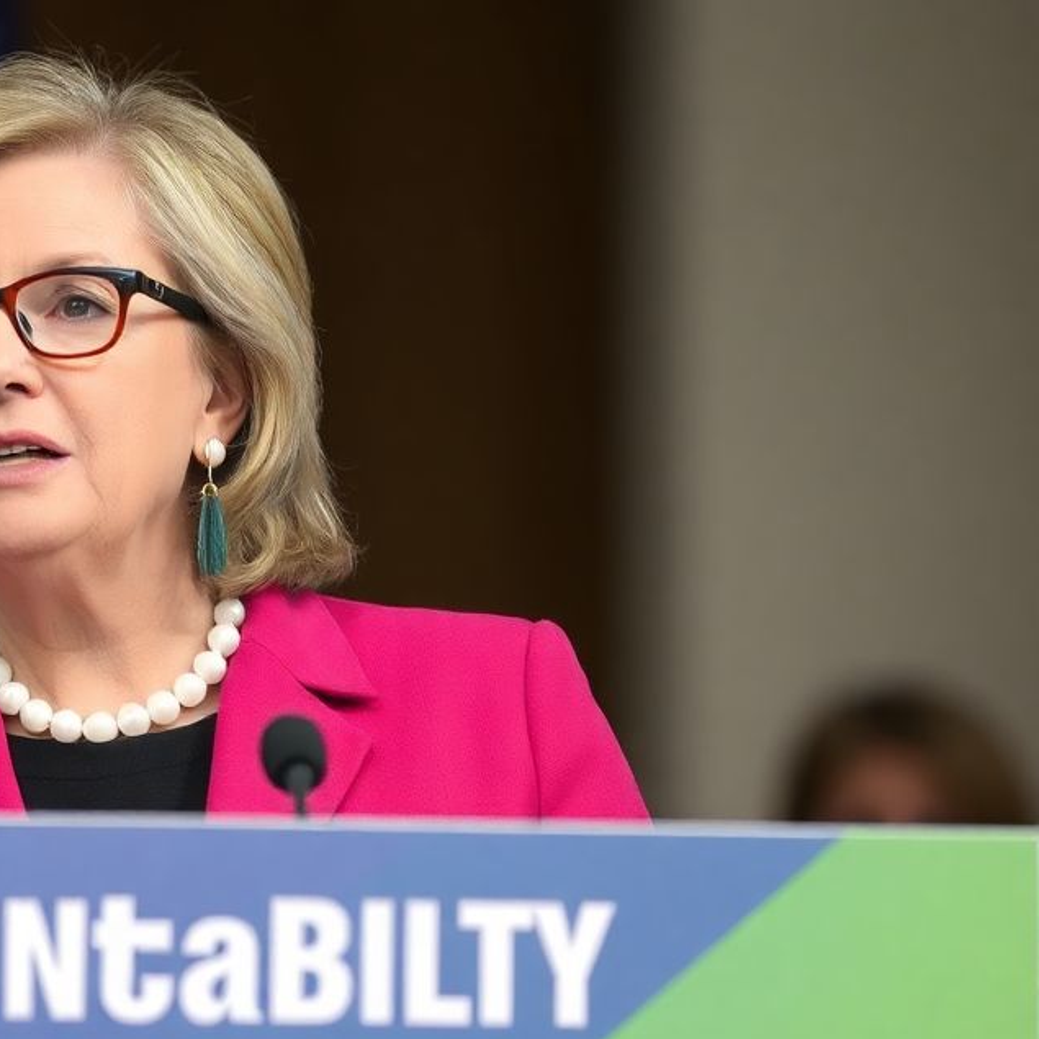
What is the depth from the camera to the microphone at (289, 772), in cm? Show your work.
Edge pixels: (296, 714), (296, 817)
Actual size across the view ~ 4.2 cm
Apparent size = 817 - 714 = 103 px
Focal length ~ 12840 px
Distance from the camera = focal length * actual size / apparent size = 12840 * 4.2 / 103 = 523.6 cm
